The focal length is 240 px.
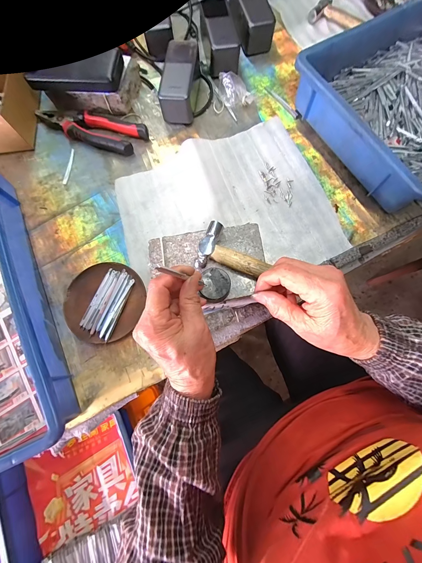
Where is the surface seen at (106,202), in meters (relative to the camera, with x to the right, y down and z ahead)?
(-0.174, -0.131, 0.404)

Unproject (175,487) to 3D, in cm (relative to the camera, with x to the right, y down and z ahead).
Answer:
(-3.1, 17.9, 21.0)

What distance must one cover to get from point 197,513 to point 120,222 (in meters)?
0.379

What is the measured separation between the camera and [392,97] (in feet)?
1.381

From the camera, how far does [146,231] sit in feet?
1.275

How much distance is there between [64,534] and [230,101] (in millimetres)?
932

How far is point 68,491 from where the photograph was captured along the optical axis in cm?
53.3

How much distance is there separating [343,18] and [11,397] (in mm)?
885

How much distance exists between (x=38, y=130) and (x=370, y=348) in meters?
0.622

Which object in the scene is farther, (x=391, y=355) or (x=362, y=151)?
(x=362, y=151)

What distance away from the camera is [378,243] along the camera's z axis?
35.7 centimetres

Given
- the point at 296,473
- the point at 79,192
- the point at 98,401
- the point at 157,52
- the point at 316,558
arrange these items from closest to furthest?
the point at 316,558
the point at 296,473
the point at 98,401
the point at 79,192
the point at 157,52

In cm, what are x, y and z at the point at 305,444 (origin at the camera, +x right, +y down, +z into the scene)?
(10.7, 18.3, 27.2)

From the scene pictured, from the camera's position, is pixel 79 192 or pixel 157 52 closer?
pixel 79 192

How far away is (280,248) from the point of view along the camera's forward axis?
37.1 centimetres

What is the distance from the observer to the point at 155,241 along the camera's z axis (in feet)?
1.047

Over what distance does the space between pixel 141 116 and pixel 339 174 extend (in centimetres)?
36.2

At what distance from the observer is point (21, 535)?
0.484m

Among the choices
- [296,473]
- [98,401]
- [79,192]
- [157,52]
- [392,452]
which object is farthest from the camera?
[157,52]

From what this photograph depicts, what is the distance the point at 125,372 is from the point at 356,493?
0.914ft

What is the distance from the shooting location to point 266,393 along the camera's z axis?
44.2 cm

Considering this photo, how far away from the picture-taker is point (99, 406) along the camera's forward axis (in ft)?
1.054

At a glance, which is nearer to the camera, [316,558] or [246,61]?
[316,558]
